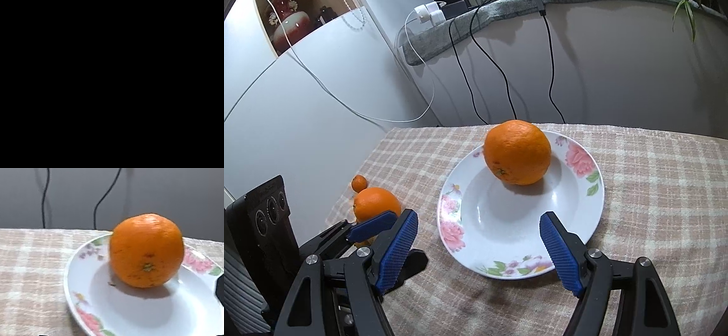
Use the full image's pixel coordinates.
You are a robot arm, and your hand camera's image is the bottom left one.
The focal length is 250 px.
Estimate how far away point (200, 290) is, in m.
0.268
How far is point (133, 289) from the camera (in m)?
0.255
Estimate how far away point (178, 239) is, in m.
0.229
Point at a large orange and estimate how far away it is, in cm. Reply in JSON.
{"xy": [146, 251], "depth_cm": 21.7}
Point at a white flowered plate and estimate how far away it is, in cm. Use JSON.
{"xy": [149, 315], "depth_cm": 23.4}
